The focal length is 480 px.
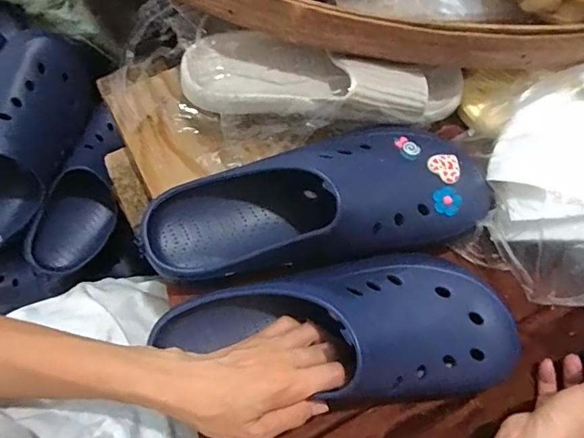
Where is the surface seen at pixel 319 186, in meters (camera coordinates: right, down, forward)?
(0.026, -0.031, 0.457)

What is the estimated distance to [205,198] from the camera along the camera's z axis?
43.5 centimetres

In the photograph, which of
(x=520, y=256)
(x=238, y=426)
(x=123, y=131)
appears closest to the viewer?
(x=238, y=426)

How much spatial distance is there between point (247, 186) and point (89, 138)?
29.3cm

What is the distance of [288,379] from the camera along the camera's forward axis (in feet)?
1.15

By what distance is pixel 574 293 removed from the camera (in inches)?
14.77

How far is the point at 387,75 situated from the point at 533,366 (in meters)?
0.30

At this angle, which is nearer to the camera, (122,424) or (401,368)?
(401,368)

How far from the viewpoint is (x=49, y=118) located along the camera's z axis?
58.7 cm

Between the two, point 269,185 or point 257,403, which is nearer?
point 257,403

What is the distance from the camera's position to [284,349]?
37.7cm

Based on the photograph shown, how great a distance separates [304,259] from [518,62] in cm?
25.6

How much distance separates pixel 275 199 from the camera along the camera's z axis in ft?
1.51

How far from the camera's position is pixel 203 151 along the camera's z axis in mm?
473

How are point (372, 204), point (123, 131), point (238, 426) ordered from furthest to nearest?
point (123, 131), point (372, 204), point (238, 426)

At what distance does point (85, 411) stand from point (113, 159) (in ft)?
0.82

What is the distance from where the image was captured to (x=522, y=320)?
1.500 ft

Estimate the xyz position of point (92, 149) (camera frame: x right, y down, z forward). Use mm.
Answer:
(-258, -89, 616)

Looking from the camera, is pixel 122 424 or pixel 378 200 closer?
pixel 378 200

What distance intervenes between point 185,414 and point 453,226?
0.27 meters

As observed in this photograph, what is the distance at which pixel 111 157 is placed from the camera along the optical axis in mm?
508

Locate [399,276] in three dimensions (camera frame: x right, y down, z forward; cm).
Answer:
(9.1, 4.8, 40.3)

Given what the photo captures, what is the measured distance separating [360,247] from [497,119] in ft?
0.57
